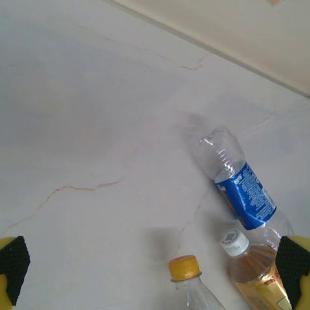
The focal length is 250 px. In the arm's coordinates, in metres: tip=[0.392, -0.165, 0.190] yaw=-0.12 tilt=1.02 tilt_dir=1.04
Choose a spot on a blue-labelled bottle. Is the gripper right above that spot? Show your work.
Blue-labelled bottle: pixel (243, 194)
Where the gripper would land: (45, 265)
Offset right in the picture ≈ 0.220 m
Offset up in the picture ≈ 0.086 m
Picture right, in the arm's axes = (cos(yaw), sin(yaw)) = (cos(-0.12), sin(-0.12)) = (0.993, -0.120)
Picture up, in the arm's axes = (-sin(yaw), cos(yaw)) = (0.120, 0.993)
Move = offset right × picture right + offset up × picture up = 0.220 × (0.993, -0.120) + 0.086 × (0.120, 0.993) = (0.229, 0.059) m
Target = tip + move = (0.392, -0.165) + (0.229, 0.059) = (0.621, -0.106) m
Distance to move = √(0.229² + 0.059²) = 0.236 m
Lined up (within 0.02 m)? 0.236 ≥ 0.02, so no
